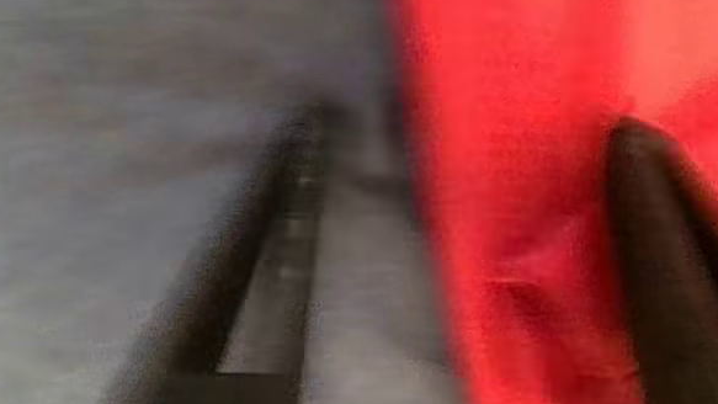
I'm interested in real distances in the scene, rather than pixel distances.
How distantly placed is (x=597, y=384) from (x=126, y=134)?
77 mm

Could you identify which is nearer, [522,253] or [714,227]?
[714,227]

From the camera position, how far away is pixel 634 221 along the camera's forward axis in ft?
0.312

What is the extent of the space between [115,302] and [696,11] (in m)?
0.091

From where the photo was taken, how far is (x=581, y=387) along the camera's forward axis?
12.0cm

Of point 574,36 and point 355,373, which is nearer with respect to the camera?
point 574,36

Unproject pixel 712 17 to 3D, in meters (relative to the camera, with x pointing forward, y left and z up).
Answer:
(0.108, -0.050, 0.026)

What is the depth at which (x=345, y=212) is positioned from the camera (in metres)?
0.121

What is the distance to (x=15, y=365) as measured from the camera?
0.391 ft

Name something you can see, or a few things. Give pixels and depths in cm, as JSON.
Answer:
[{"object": "red hem", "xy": [549, 301], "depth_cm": 11.3}]

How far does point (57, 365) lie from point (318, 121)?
2.06 inches

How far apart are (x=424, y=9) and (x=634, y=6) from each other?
0.095ft

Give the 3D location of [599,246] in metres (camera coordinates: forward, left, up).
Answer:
(0.112, -0.034, -0.006)

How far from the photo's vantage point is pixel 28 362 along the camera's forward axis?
4.70 inches

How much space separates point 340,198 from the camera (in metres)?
0.120

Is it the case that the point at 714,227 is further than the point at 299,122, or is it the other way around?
the point at 299,122

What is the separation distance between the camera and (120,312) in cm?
11.8

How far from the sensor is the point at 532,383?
4.73 inches
